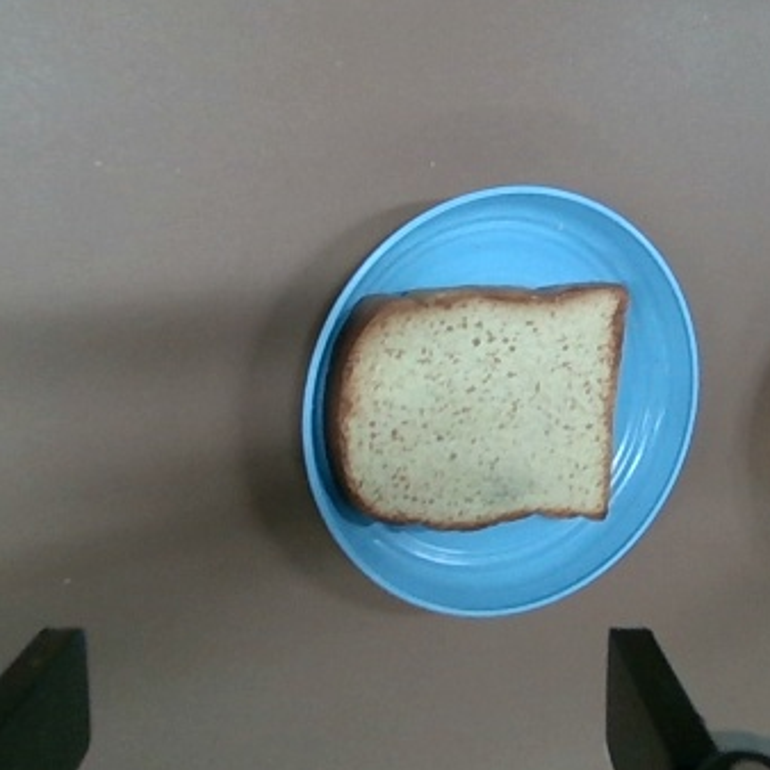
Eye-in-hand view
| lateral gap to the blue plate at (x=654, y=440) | right: 13.4 centimeters |
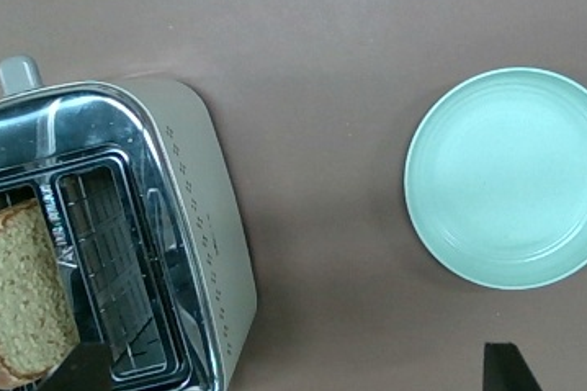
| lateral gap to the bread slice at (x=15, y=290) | left: 18.9 centimeters |
